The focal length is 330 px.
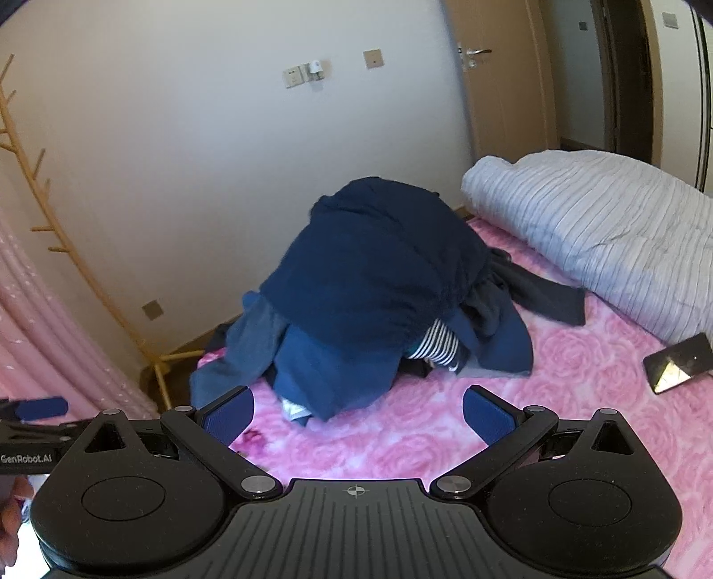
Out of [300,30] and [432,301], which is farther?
[300,30]

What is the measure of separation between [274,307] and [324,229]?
5.80 inches

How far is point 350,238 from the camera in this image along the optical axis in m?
0.467

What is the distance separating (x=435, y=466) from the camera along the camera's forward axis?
403 mm

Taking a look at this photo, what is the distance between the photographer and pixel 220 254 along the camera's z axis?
1342 mm

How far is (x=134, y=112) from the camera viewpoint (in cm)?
87.4

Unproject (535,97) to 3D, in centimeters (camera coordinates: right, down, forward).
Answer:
(121.2, -134.1, 153.6)

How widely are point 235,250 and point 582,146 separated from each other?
10.738 ft

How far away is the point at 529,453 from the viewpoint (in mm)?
66

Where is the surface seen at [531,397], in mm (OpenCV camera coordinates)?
(291, 144, 444)

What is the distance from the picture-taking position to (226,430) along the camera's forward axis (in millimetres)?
101

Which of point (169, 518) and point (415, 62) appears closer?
point (169, 518)

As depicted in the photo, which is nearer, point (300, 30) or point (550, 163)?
point (550, 163)

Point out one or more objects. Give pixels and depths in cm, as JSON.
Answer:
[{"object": "pink rose blanket", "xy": [401, 450], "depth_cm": 42.7}]

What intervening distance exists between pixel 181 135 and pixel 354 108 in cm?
73.2

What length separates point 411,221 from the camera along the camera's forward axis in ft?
1.532

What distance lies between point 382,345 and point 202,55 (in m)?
1.234

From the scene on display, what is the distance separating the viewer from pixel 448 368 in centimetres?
47.8
